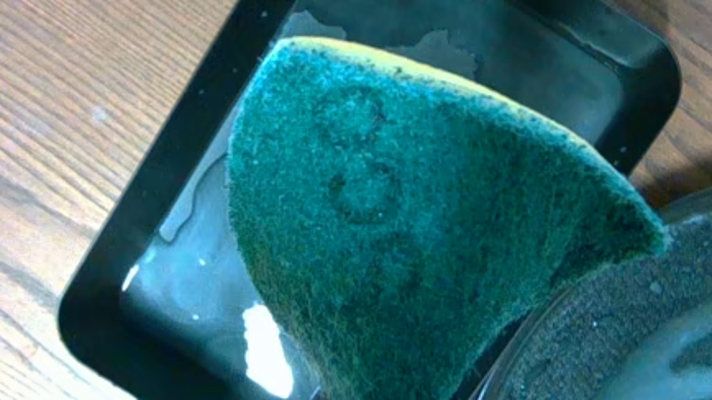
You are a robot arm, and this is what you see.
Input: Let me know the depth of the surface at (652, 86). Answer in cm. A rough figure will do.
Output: 24 cm
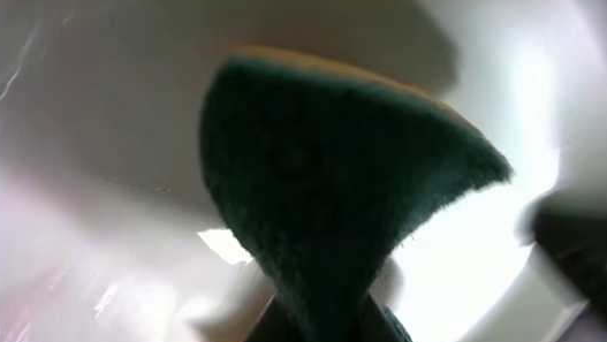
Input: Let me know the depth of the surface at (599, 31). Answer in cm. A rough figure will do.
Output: 10 cm
